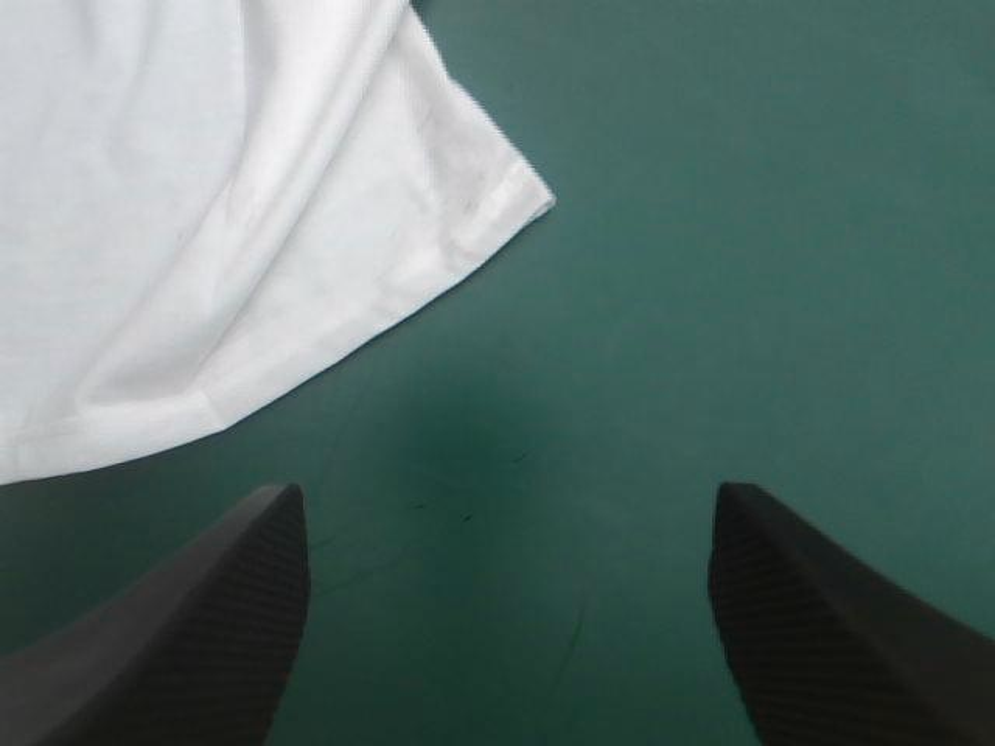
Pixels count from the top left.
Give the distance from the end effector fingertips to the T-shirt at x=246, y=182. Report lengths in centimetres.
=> about 22.7 centimetres
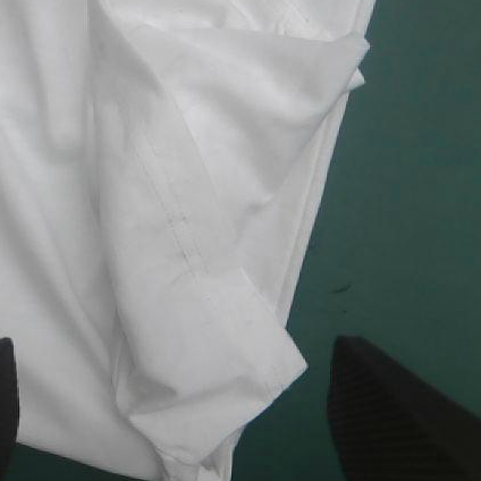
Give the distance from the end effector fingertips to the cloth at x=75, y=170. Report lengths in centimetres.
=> about 13.7 centimetres
